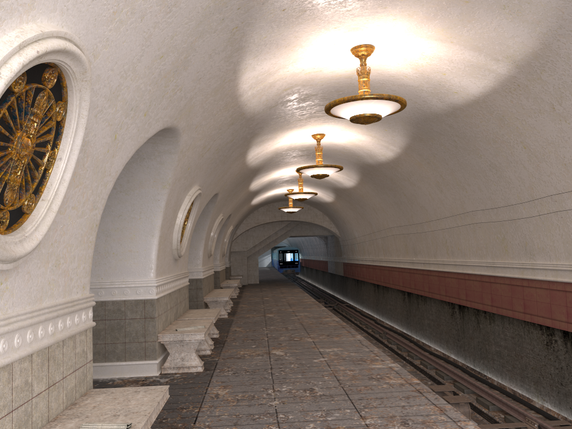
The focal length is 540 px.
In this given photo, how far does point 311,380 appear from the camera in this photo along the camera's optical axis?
20.7ft

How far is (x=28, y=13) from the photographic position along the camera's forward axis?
2.35 meters

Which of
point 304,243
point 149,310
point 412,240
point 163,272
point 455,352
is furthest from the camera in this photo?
point 304,243

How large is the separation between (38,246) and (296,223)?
24.3 m

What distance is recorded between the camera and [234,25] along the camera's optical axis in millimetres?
4689

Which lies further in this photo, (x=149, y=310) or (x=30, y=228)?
(x=149, y=310)

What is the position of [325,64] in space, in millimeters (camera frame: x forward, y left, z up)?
(7078, -519, 1977)

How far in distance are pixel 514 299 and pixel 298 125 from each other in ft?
16.3

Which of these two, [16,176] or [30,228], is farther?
[30,228]

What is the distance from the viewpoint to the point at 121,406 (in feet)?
11.9

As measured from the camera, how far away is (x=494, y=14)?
538 cm

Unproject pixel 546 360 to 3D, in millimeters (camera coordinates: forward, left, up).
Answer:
(8156, -3977, -2228)

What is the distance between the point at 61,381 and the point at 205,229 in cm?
931

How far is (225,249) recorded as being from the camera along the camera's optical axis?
825 inches

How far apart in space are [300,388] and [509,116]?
445 cm

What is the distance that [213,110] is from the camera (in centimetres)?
640

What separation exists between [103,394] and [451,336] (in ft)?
32.0

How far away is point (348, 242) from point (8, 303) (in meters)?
21.9

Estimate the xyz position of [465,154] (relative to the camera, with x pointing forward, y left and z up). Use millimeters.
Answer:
(8981, -3026, 1010)

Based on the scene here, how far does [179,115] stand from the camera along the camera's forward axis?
5.45 metres

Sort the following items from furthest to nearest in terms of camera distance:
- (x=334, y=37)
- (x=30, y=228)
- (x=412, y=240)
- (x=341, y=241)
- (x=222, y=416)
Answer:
(x=341, y=241)
(x=412, y=240)
(x=334, y=37)
(x=222, y=416)
(x=30, y=228)

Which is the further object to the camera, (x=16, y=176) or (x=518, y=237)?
(x=518, y=237)

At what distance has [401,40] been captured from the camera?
639 cm
